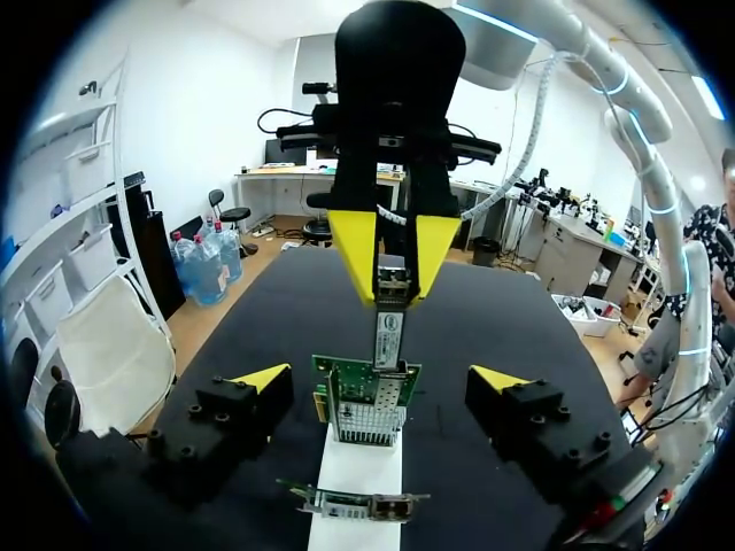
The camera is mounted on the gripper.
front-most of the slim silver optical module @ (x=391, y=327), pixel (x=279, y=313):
The slim silver optical module @ (x=391, y=327).
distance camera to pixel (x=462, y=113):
2.2 metres.
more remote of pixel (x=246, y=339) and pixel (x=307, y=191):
Pixel (x=307, y=191).
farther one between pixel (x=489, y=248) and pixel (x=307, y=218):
Pixel (x=307, y=218).
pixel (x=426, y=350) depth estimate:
0.3 metres.
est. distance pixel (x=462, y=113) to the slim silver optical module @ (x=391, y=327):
3.0 metres.
